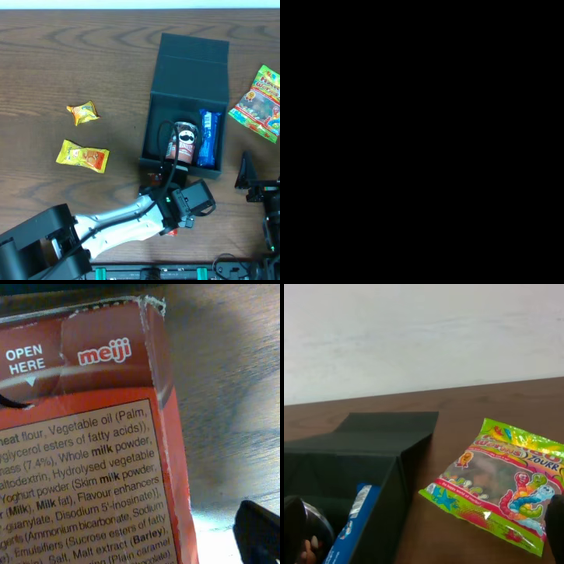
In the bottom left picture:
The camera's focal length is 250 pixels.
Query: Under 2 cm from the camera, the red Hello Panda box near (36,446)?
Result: no
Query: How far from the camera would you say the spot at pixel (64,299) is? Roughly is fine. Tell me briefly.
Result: 9 cm.
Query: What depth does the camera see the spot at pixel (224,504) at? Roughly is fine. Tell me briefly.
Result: Its depth is about 11 cm.
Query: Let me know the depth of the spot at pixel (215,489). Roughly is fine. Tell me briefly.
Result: About 11 cm.
